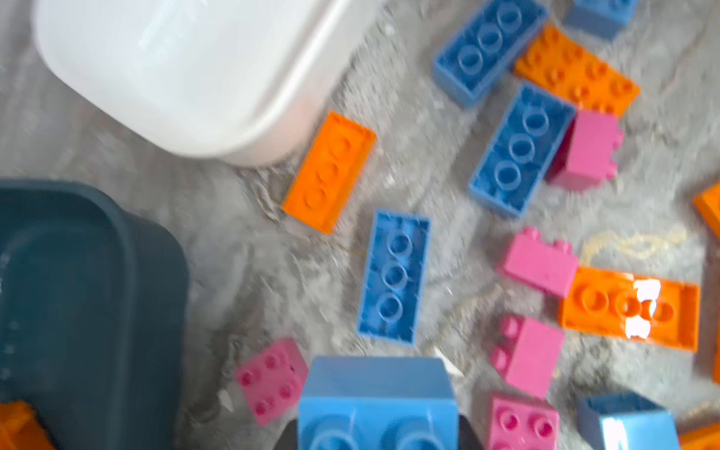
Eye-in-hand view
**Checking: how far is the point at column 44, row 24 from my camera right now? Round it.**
22 centimeters

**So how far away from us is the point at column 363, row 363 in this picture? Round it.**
9 centimeters

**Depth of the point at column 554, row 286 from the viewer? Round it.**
19 centimeters

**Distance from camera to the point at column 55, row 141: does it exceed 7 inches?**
yes

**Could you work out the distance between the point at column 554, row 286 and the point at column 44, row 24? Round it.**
30 centimeters

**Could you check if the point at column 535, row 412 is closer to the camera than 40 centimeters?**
yes

